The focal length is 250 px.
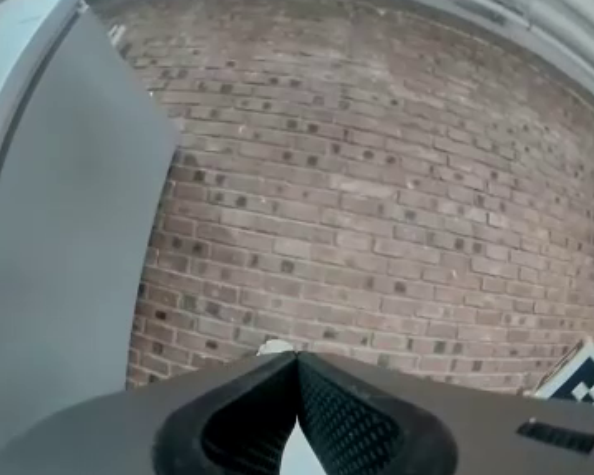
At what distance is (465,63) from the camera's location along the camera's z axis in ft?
2.77

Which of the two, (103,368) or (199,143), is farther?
(199,143)

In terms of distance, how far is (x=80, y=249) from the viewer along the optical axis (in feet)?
1.32

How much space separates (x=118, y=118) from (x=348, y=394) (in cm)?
61.2

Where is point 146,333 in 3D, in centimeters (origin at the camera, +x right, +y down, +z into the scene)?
(-48.3, 31.4, 70.1)

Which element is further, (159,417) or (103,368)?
(103,368)

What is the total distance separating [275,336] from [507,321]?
2.684 feet

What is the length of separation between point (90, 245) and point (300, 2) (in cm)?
123.9

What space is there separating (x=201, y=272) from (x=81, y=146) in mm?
476

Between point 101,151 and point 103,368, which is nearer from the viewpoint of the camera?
point 101,151

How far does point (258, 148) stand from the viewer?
0.78m

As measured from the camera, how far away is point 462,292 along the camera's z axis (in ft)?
2.42

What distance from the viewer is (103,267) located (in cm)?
48.3

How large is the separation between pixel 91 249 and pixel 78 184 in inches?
5.72

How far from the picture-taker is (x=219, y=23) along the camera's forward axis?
837 millimetres

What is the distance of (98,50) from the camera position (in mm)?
308

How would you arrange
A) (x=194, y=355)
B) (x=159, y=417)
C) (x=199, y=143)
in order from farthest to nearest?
(x=199, y=143) → (x=194, y=355) → (x=159, y=417)

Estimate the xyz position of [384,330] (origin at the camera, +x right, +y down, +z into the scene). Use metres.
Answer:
(0.269, 0.284, 0.721)

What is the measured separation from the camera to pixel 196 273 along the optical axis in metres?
0.73

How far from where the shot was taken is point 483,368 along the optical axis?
70.7 centimetres

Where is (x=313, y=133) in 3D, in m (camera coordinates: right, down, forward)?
(0.056, -0.344, 0.784)

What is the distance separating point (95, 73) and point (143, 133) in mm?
208

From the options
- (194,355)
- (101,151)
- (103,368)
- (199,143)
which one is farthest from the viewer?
(199,143)
